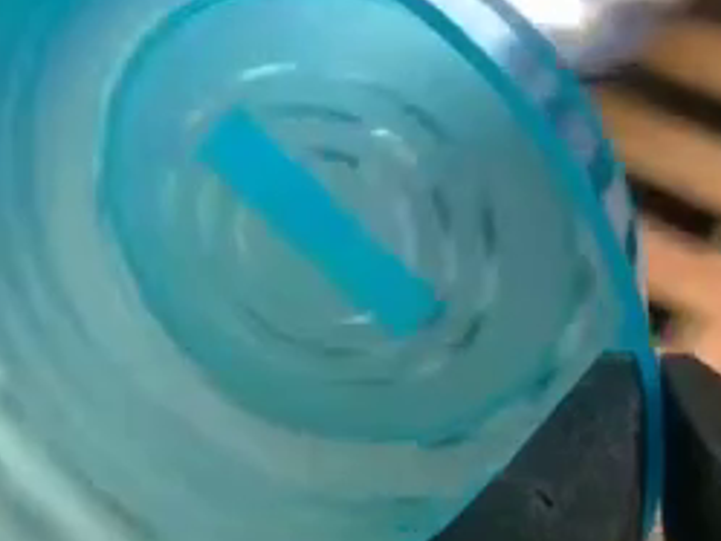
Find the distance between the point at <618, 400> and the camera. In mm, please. 87
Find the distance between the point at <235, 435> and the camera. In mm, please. 162
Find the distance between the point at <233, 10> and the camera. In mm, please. 132
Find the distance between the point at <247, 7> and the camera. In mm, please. 131
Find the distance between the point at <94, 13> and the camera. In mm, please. 137
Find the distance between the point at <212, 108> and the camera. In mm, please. 142
